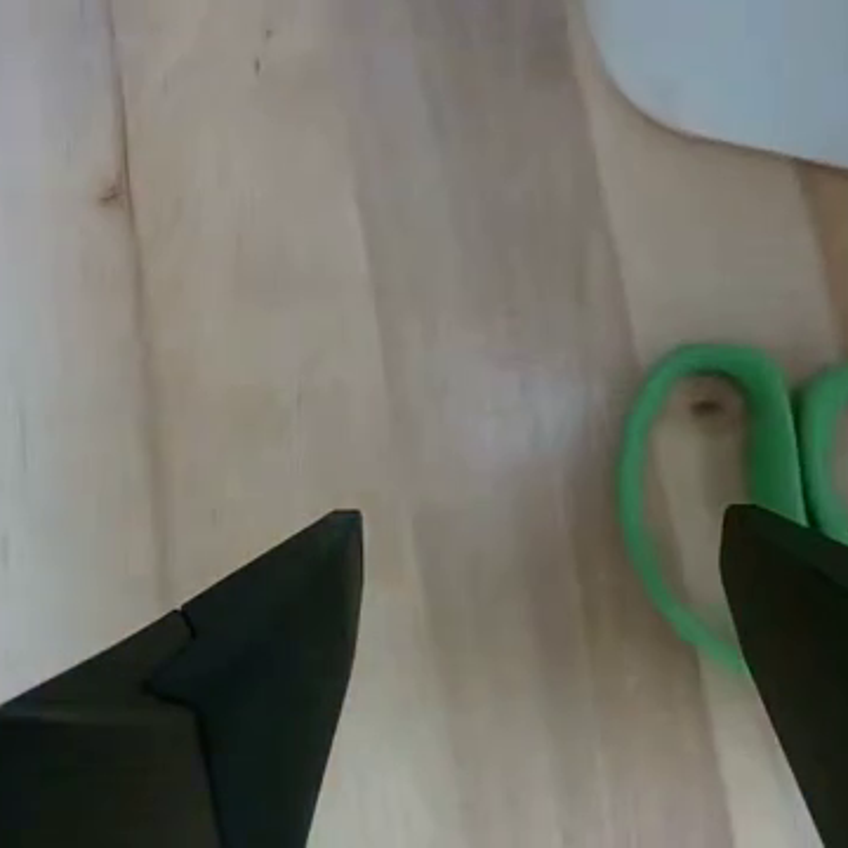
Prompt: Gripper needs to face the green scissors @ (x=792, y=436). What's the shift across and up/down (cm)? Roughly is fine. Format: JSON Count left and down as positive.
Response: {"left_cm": -4, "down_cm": -1}

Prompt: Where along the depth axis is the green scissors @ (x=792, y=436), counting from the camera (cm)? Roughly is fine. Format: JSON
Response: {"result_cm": 12}

